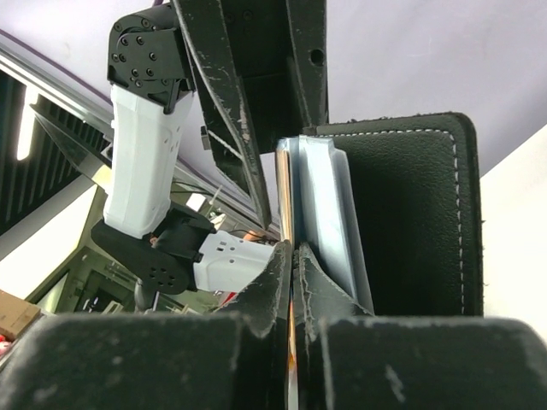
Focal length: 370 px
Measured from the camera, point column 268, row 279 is 10.2 cm away.
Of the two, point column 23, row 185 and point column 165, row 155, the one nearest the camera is point column 165, row 155.
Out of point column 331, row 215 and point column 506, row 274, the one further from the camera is point column 506, row 274.
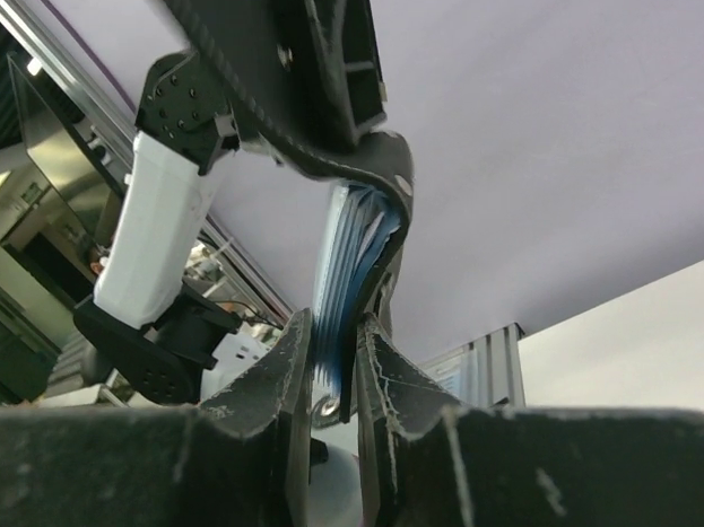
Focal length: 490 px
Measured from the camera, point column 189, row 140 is 32.0 cm away.
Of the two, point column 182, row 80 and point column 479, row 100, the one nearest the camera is point column 182, row 80.
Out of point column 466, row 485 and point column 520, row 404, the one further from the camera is point column 520, row 404.
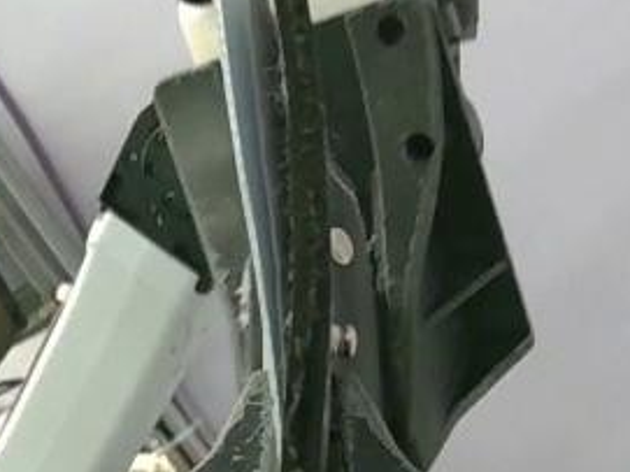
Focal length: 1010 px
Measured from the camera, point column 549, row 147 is 67.7 cm away.
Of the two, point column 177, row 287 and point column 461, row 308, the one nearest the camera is point column 461, row 308.
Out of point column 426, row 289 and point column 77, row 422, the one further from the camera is point column 77, row 422.
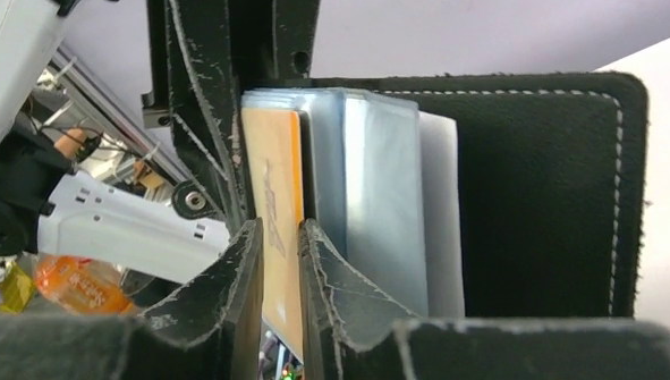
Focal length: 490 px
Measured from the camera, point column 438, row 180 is 13.8 cm away.
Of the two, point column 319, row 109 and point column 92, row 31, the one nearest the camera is point column 319, row 109.
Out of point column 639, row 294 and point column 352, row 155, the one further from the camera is point column 639, row 294.
